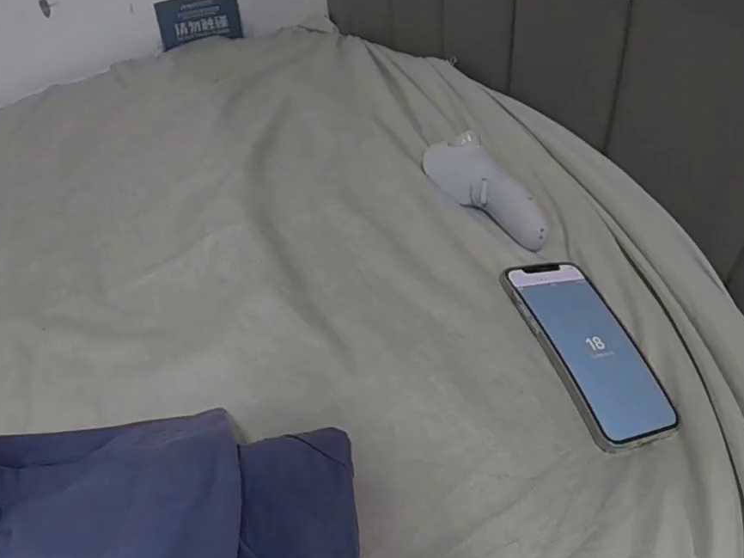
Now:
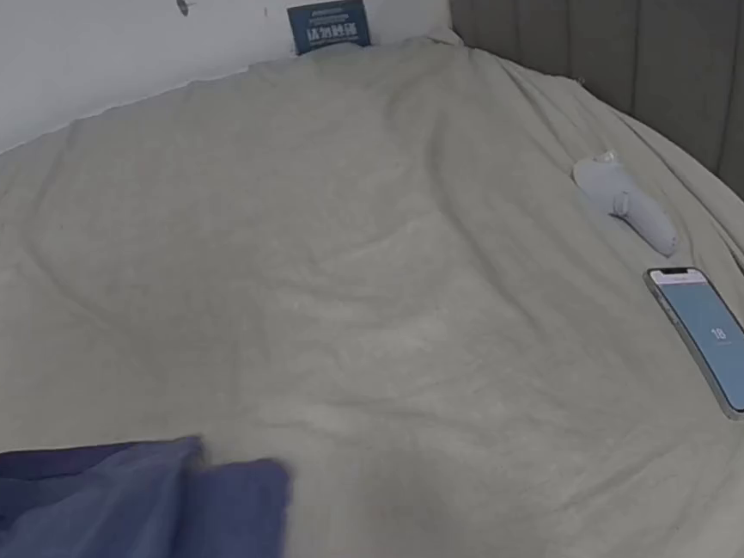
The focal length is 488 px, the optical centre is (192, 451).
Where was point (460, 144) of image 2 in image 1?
[296, 137]
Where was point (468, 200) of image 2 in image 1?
[289, 203]
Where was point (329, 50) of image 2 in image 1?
[196, 44]
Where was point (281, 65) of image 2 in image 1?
[142, 63]
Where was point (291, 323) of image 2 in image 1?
[59, 371]
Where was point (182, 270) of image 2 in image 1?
out of view
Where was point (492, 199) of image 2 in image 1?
[319, 198]
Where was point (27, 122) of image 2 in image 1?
out of view
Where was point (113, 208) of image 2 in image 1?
out of view
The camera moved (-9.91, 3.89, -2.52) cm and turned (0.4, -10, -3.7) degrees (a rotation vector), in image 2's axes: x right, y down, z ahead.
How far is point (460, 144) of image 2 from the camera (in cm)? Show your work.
Same point in image 1: (296, 137)
Lens distortion: too large to triangulate
Estimated depth ≈ 40.9 cm
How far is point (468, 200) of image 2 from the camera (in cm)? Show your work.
Same point in image 1: (289, 203)
Lens distortion: too large to triangulate
Estimated depth ≈ 35.6 cm
